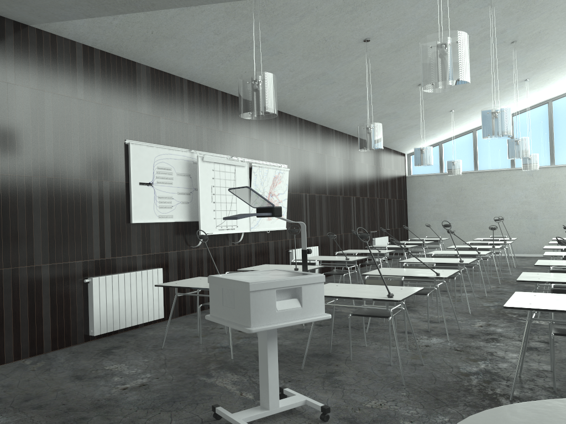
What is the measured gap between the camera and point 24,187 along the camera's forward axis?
472 cm

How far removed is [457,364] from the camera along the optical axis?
420cm

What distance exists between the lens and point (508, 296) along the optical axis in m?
7.42

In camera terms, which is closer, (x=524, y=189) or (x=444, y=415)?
(x=444, y=415)

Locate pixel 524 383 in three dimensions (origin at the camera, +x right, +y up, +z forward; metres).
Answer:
(1.81, -1.29, 3.68)

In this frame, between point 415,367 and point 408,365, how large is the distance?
76 mm

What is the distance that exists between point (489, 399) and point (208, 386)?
2.05 meters

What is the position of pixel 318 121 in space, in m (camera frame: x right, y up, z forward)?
(0.73, 1.88, 10.20)

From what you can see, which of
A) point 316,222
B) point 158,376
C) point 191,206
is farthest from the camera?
point 316,222

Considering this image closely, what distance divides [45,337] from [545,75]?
11.7 meters

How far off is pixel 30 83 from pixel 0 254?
5.58ft

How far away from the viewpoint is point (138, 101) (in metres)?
6.04

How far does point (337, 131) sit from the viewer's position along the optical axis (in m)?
11.2

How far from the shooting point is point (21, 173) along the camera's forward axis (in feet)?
15.4

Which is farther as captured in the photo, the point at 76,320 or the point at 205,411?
the point at 76,320

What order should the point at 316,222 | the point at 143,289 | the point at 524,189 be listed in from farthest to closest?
the point at 524,189
the point at 316,222
the point at 143,289

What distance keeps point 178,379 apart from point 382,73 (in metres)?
6.52

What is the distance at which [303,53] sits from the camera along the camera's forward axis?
23.2 feet

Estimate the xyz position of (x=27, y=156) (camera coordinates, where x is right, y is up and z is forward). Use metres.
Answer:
(-2.48, 0.54, 4.76)

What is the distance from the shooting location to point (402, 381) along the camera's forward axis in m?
3.80

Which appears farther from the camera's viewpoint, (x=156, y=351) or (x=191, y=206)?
(x=191, y=206)

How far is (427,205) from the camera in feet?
50.4

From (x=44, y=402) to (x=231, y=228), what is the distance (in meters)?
3.93
